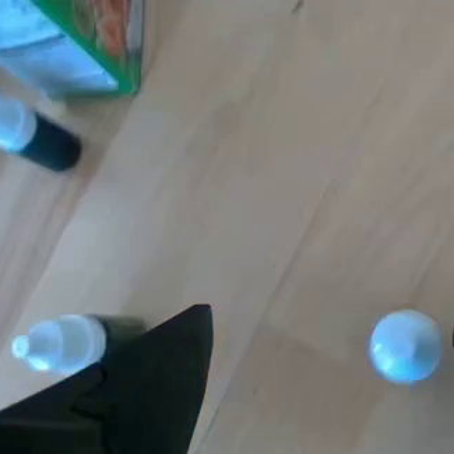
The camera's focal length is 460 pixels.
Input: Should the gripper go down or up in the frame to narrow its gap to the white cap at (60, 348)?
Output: Down
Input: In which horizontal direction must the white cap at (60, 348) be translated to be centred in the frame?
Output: Right
